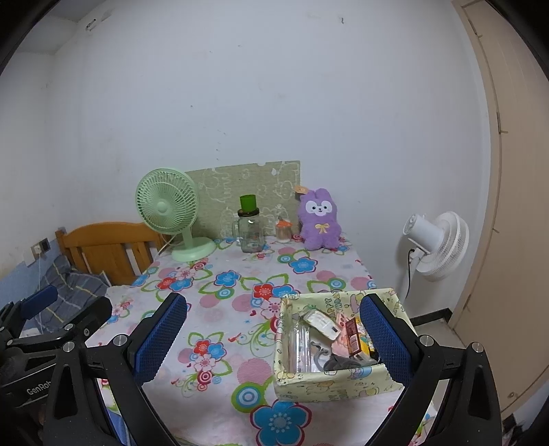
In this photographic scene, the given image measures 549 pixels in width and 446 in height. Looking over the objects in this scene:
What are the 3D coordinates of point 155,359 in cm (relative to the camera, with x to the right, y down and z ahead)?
(-5.1, 5.4, 6.9)

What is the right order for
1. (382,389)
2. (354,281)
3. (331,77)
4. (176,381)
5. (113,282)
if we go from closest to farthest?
(382,389)
(176,381)
(354,281)
(331,77)
(113,282)

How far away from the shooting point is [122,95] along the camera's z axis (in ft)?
1.944

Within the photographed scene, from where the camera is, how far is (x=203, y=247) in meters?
0.717

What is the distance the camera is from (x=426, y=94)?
1.841 feet

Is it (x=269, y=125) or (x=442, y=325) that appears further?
(x=442, y=325)

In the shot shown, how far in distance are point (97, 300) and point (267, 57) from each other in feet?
2.727

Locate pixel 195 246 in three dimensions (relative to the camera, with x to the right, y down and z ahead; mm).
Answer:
(-280, 40, 727)

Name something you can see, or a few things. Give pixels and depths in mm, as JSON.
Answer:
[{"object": "pale yellow fabric basket", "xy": [309, 381], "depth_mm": 191}]

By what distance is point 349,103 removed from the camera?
62.2 cm

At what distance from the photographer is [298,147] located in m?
0.699

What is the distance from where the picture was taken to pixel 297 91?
61.7 centimetres

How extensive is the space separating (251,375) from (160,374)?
16.7 centimetres

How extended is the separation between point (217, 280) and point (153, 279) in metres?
0.222

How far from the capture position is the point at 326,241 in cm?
66.4

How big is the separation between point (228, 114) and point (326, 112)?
1.138 feet

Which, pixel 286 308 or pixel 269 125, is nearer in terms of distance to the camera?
pixel 286 308

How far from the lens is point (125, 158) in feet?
2.321
